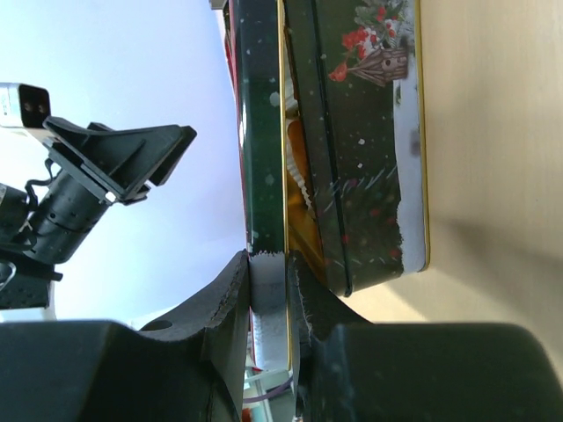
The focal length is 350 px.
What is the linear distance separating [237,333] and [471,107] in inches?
4.32

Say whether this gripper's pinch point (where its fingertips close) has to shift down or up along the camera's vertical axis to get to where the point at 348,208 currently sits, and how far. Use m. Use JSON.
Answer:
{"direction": "up", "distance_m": 0.021}

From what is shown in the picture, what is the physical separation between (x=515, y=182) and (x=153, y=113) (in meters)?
0.787

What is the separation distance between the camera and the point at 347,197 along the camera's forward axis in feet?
0.494

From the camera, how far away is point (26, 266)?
1.225ft

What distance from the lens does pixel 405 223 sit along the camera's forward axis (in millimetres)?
161

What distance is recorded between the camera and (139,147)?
1.091 feet

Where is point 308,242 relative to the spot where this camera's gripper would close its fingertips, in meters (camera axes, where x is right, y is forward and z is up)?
(0.016, 0.004, 0.007)

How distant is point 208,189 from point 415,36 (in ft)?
2.452

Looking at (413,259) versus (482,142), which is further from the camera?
(413,259)

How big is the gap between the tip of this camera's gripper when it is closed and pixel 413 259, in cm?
7.0

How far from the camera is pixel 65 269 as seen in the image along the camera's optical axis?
2.682 ft

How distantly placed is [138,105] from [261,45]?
74.3cm

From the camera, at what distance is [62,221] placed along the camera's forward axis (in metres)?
0.357

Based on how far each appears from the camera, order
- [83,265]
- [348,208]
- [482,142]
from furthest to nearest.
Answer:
[83,265]
[348,208]
[482,142]

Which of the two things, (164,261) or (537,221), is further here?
(164,261)

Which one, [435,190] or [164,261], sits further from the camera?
[164,261]

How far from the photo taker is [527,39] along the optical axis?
0.097m

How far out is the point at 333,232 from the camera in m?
0.154

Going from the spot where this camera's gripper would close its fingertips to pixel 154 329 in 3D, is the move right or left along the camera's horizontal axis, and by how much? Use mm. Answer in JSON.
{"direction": "left", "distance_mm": 21}

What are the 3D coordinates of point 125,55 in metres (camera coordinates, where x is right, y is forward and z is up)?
(-0.335, 0.732, 0.336)

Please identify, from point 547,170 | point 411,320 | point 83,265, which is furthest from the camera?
point 83,265

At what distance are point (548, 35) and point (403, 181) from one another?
74 millimetres

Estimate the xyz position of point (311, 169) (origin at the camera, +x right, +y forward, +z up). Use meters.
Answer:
(0.012, 0.144, 0.018)

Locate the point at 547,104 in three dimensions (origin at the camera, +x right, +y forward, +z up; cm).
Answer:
(7.4, 9.6, 3.1)

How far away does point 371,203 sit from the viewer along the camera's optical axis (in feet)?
0.506

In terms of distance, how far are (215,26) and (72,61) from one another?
30.5 cm
